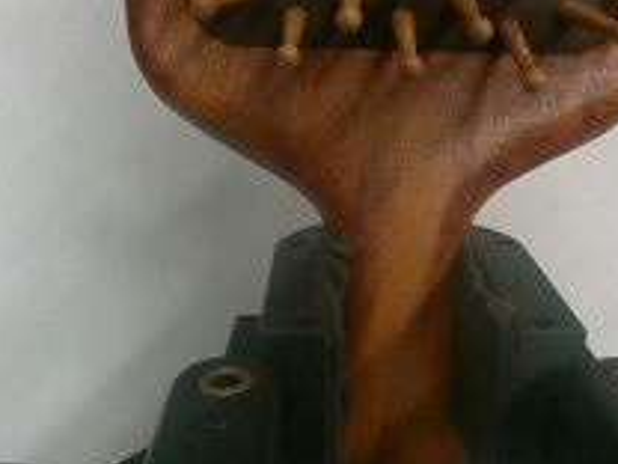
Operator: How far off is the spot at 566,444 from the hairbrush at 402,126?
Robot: 1.7 inches
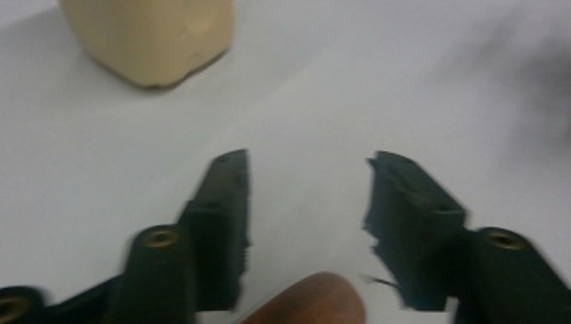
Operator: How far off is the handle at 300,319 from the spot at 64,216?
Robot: 4.7 inches
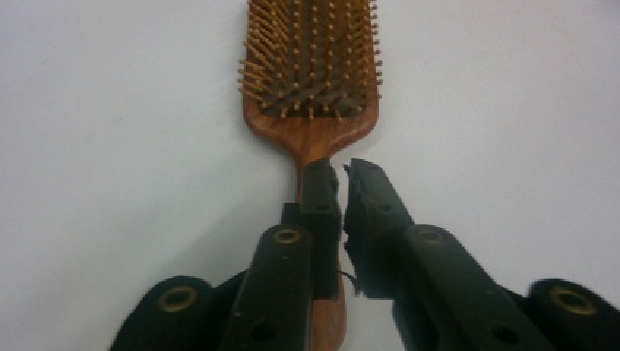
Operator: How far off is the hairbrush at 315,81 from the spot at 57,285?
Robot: 7.1 inches
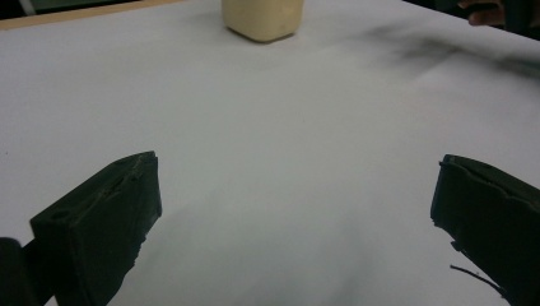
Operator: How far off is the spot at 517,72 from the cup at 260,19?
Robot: 13.0 inches
